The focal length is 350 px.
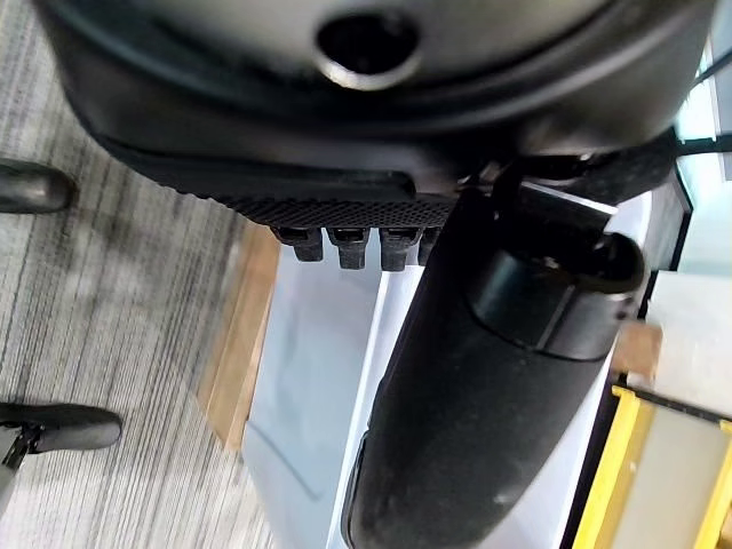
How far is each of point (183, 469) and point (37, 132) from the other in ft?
1.822

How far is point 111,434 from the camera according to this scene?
0.532 meters

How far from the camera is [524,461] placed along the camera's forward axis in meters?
0.064

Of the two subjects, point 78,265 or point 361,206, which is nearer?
point 361,206

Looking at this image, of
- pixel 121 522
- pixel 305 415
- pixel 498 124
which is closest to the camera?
pixel 498 124

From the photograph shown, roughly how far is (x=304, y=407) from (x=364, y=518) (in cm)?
29.3

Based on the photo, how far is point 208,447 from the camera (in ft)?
2.084

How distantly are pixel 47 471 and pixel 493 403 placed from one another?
0.722m

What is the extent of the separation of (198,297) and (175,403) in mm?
184

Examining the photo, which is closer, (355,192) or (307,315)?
(355,192)

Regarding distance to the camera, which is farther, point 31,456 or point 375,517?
point 31,456

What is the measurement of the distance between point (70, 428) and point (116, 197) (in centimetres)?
32.9

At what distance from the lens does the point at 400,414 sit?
2.73 inches

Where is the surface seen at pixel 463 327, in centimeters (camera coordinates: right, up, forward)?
(1.3, -0.7, 5.8)

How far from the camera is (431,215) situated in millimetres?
90

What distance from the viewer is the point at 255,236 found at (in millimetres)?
583

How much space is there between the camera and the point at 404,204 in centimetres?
8.1

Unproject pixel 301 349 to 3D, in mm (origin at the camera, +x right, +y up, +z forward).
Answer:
(-90, -69, 386)

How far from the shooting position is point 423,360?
64 mm

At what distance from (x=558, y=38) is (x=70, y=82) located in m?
0.064

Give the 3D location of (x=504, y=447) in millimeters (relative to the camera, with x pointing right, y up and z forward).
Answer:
(22, -29, 63)

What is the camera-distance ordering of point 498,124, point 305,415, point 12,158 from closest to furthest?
point 498,124
point 305,415
point 12,158

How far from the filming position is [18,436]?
1.436ft
